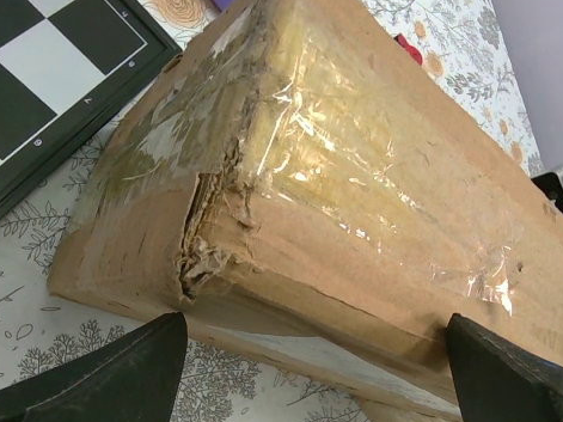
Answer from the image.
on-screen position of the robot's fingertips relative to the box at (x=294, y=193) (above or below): Below.
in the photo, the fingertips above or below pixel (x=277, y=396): Above.
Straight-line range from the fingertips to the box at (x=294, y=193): 53 mm.
